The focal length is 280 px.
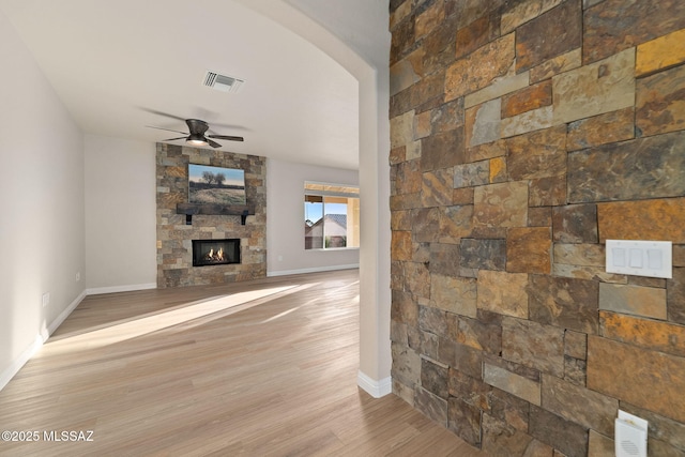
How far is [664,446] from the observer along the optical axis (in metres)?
0.89

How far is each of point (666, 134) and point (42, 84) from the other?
176 inches

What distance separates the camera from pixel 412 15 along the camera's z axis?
1.71 m

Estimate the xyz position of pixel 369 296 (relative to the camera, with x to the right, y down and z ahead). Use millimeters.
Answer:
(182, 458, 1856)

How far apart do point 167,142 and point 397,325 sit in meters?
5.28

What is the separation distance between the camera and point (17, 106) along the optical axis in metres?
2.19

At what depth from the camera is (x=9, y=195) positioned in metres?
2.04

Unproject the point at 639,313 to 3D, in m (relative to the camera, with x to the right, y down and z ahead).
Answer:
(0.98, 0.28, 0.92)

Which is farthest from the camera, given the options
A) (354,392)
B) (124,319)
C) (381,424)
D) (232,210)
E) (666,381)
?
(232,210)

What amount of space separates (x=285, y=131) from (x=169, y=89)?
5.67 ft

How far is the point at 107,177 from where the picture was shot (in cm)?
468

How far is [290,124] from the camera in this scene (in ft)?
13.8

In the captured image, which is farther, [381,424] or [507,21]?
[381,424]

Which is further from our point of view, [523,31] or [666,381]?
[523,31]

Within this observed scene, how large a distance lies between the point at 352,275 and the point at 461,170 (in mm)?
5086

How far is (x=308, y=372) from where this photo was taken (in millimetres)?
2119

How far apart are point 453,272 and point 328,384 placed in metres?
1.21

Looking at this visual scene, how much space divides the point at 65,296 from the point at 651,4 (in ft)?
17.6

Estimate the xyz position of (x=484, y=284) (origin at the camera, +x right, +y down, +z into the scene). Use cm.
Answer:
(69, 27, 134)

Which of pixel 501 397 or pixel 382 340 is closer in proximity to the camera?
pixel 501 397

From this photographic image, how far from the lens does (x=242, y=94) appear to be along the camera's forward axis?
321 cm

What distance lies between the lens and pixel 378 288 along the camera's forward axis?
1820mm

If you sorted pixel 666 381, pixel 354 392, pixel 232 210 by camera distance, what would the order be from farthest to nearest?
pixel 232 210 → pixel 354 392 → pixel 666 381
